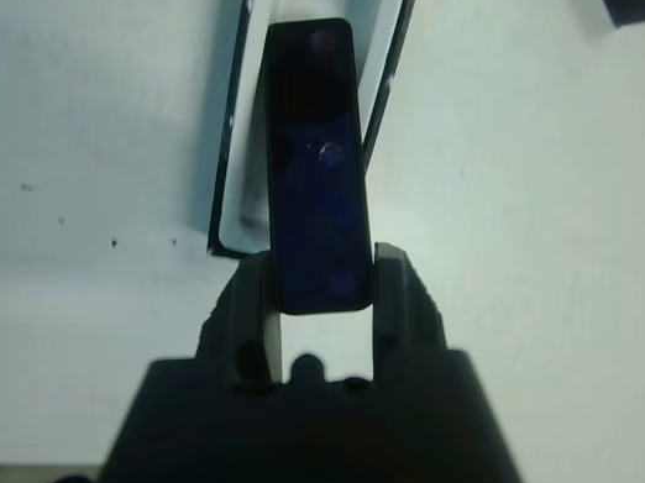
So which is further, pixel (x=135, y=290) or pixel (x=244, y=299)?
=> Pixel (x=135, y=290) is further away.
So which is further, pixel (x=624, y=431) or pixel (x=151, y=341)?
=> Pixel (x=624, y=431) is further away.
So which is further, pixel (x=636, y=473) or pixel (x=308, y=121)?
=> Pixel (x=636, y=473) is further away.
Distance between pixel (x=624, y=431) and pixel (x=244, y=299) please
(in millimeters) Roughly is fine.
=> Just about 396 millimeters.
